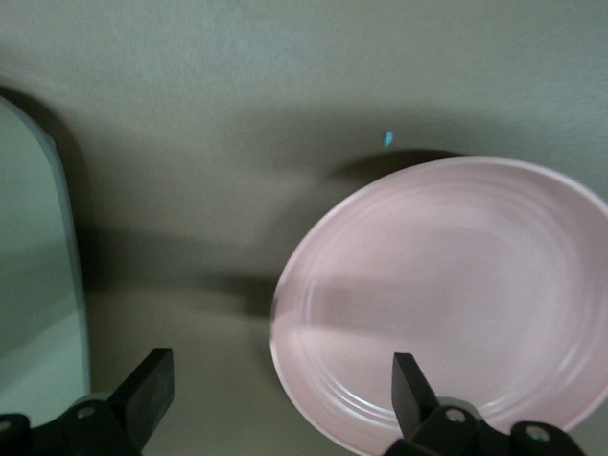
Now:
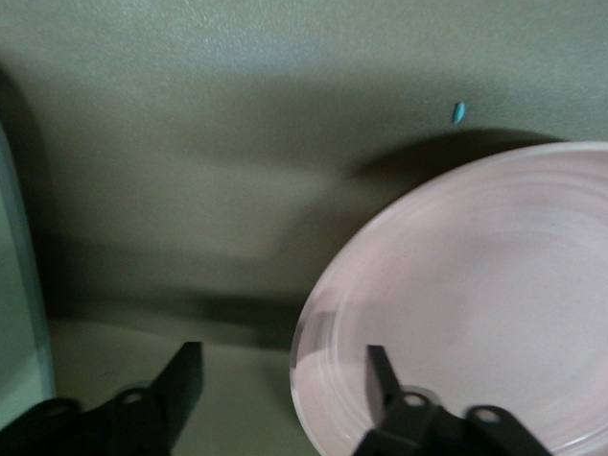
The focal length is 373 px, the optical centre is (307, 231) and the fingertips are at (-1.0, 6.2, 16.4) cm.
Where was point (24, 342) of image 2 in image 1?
[71, 311]
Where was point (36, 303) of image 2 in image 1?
[79, 282]
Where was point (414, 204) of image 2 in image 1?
[357, 204]
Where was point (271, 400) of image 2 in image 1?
[258, 361]
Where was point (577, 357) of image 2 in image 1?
[507, 328]
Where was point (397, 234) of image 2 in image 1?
[348, 227]
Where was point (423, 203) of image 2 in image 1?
[364, 203]
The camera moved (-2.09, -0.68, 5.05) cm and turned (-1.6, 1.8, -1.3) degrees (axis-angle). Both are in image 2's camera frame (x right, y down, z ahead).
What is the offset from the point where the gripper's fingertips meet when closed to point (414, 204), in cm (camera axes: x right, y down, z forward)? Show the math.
In image 1: (357, 204)
Lens distortion: small
Without the rotation = (357, 204) rotated by (1.6, -1.8, 1.3) degrees = (346, 195)
Parallax in x = 346 - 414 = -68 px
Pixels from centre = 346 - 307 = 39 px
Depth = (focal length · move right - pixels from centre · move ahead) / parallax = (373 · (-2.09) - 39 · 5.05) / (-68) = (-779.57 - 196.95) / (-68) = -976.52 / (-68) = 14.4 cm
Right of the camera = (x - centre x) · depth / focal length = (414 - 307) · 14.4 / 373 = 4.1 cm
Down from the camera = (y - centre y) · depth / focal length = (204 - 231) · 14.4 / 373 = -1.0 cm
Offset = (right, down, depth) - fingertips = (4.1, -1.0, 14.4) - (-1.0, 6.2, 16.4) = (5.1, -7.2, -2.0) cm
Between the fingers? no
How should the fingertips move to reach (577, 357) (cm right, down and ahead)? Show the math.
In image 1: (507, 328)
Lens distortion: small
Without the rotation = (507, 328) rotated by (1.6, -1.8, 1.3) degrees = (489, 320)
Parallax in x = 489 - 577 = -88 px
Pixels from centre = 489 - 307 = 182 px
Depth = (focal length · move right - pixels from centre · move ahead) / parallax = (373 · (-2.09) - 182 · 5.05) / (-88) = (-779.57 - 919.1) / (-88) = -1698.67 / (-88) = 19.3 cm
Right of the camera ≈ 14.2 cm
Down from the camera ≈ 6.6 cm
Offset = (right, down, depth) - fingertips = (14.2, 6.6, 19.3) - (-1.0, 6.2, 16.4) = (15.2, 0.4, 2.9) cm
Between the fingers? no
